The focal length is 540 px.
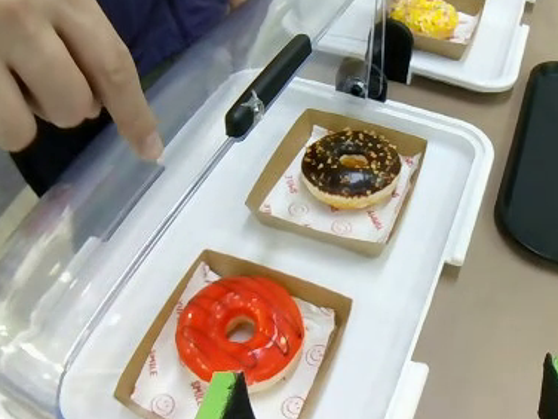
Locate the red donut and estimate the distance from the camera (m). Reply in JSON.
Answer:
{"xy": [238, 329], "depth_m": 0.407}

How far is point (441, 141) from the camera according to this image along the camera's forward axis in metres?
0.54

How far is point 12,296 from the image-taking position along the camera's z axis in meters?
0.25

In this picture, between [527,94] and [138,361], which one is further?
[527,94]

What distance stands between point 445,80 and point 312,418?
1.380 ft

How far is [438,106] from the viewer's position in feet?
1.98

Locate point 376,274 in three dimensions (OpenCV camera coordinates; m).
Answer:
(0.082, 0.055, 0.450)

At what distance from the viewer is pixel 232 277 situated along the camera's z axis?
0.42 m

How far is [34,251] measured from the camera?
267mm

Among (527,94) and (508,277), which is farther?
(527,94)

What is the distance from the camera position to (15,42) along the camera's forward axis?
0.18 m

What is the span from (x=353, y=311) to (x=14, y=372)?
0.902 ft

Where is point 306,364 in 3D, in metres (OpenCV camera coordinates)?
(0.019, 0.118, 0.398)

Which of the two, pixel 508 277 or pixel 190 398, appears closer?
pixel 190 398

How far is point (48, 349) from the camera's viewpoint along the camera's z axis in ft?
0.76

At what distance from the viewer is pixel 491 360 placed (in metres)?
0.39

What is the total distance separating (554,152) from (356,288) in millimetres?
290

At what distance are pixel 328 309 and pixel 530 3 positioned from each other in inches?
26.08
